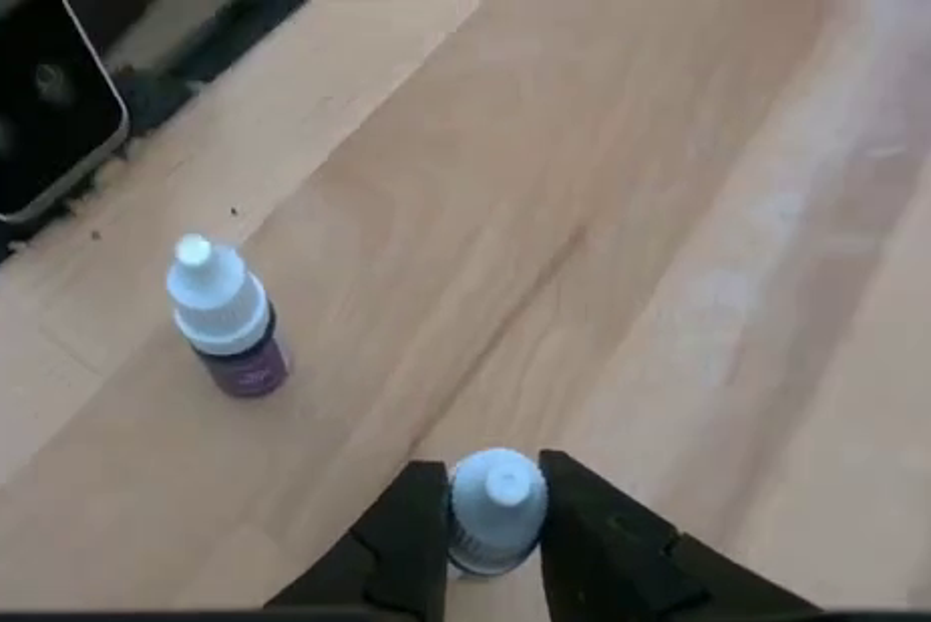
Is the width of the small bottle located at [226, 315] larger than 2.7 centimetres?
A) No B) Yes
A)

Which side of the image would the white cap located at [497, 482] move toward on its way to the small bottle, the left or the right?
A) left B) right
A)

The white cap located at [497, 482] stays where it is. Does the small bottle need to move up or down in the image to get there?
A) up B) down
B)

